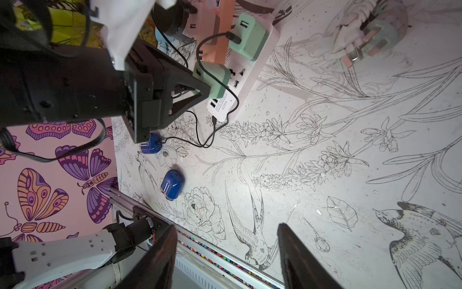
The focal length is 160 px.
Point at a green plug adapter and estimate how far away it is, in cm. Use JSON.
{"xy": [249, 29], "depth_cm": 19.6}
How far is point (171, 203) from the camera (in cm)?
46.6
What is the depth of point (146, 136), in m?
0.156
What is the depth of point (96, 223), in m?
0.691
